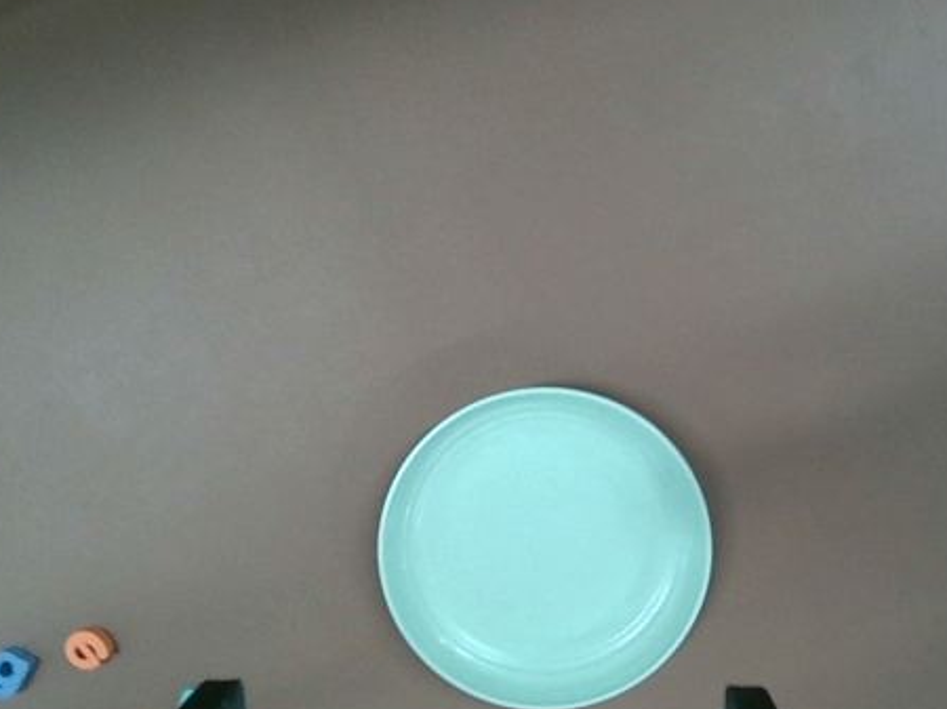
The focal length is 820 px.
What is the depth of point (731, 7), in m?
0.467
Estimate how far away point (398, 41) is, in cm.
47.1
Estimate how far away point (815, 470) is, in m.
0.501
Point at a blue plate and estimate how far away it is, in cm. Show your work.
Position in the image: (548, 550)
Edge pixels: (379, 549), (710, 549)
Size in pixels = 710 − 379 = 331 px
Actual size ≈ 19.8 cm
Depth = focal length × actual size / size in pixels = 820 × 19.8 / 331 = 49.1 cm
